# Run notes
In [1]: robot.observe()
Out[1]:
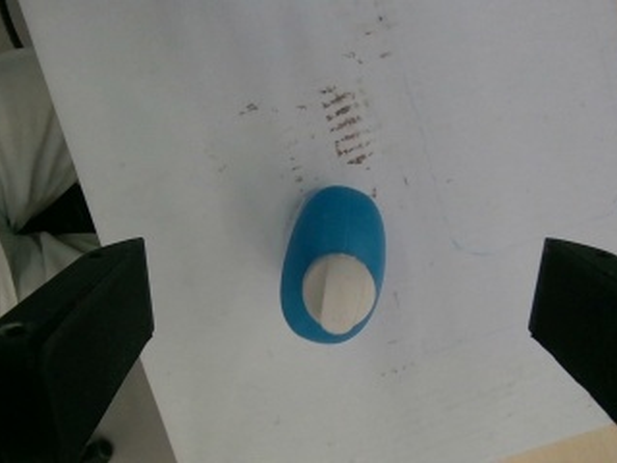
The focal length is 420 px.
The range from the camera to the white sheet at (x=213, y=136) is 365 millimetres.
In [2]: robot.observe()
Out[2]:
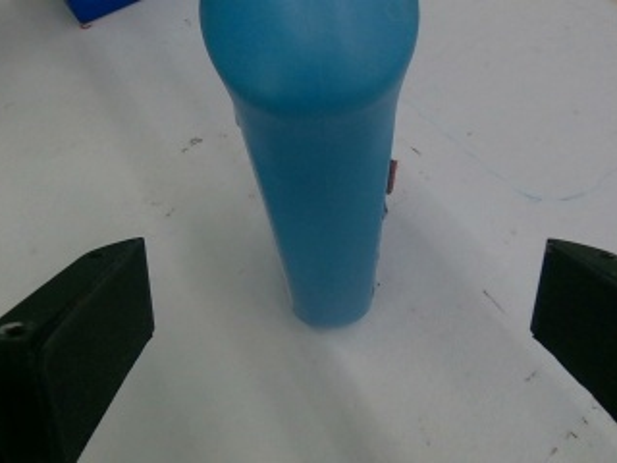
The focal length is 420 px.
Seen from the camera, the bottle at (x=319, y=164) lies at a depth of 106 millimetres.
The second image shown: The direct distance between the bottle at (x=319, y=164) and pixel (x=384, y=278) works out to 139 millimetres.
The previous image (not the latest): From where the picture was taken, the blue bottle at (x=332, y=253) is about 192 millimetres away.
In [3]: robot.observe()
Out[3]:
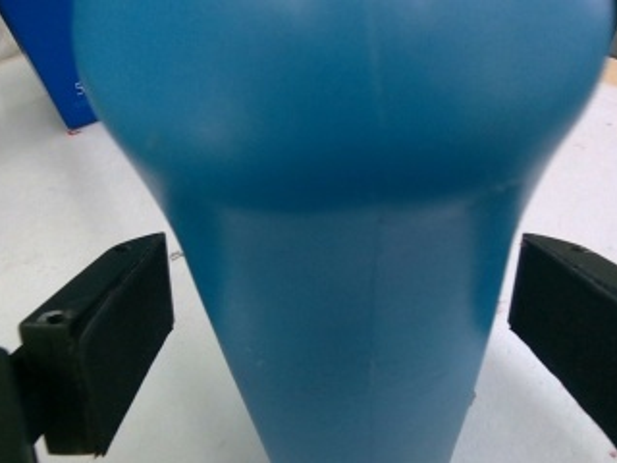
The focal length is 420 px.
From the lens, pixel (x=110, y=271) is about 77 millimetres away.
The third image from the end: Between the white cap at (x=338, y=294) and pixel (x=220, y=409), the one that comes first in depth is the white cap at (x=338, y=294).
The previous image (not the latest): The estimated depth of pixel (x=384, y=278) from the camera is 232 millimetres.
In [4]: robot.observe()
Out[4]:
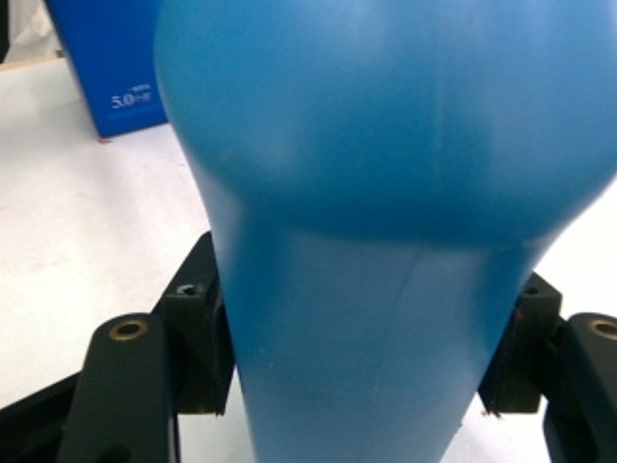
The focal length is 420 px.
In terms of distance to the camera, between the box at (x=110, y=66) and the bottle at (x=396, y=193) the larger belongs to the box.
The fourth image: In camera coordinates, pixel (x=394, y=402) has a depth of 69 millimetres.
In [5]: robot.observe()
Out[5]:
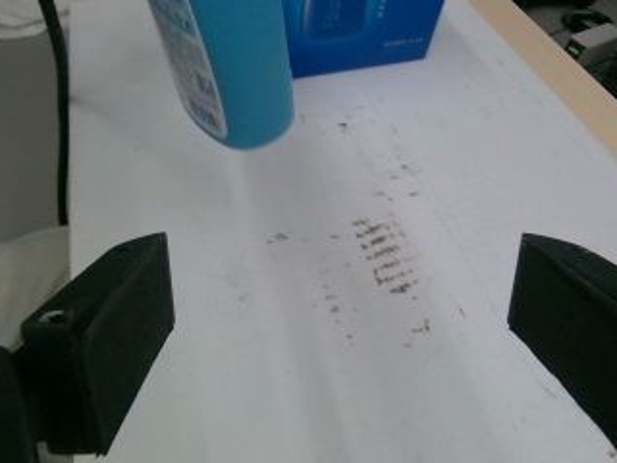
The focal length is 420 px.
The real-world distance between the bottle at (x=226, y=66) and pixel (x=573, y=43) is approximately 1691 millimetres.
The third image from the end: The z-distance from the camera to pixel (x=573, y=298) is 79 millimetres.
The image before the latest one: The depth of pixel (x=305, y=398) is 71 millimetres.
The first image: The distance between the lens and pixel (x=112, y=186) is 364 millimetres.
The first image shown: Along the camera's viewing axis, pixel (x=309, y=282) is 188 millimetres out.
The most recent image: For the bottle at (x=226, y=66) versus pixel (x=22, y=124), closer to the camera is the bottle at (x=226, y=66).
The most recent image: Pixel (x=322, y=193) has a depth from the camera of 368 millimetres.
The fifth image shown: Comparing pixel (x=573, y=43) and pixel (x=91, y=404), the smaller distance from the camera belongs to pixel (x=91, y=404).
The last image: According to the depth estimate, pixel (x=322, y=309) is 310 millimetres from the camera.
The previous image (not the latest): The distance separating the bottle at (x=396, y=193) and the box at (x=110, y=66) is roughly 364 millimetres.
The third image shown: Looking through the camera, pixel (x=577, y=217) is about 230 millimetres away.
